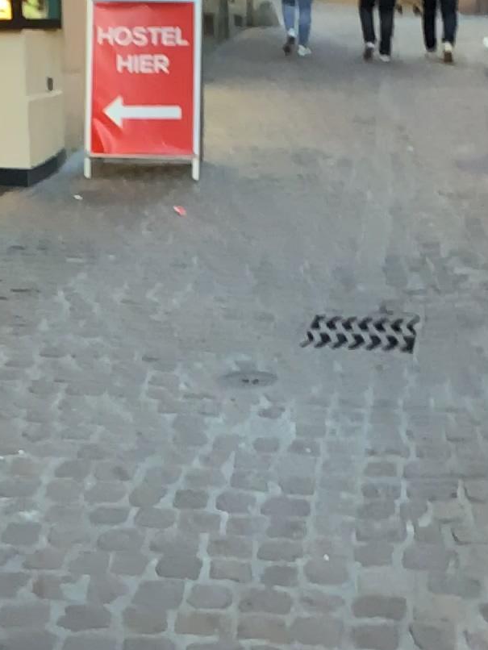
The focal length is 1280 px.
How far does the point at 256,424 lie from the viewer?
3429 mm

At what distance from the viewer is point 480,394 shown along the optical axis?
142 inches

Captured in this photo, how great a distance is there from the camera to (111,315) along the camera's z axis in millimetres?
4369

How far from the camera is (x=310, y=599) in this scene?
256 cm

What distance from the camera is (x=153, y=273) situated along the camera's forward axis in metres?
4.91

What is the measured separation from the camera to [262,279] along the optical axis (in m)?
4.84

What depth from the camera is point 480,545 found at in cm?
274

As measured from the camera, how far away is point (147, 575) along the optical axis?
265 cm
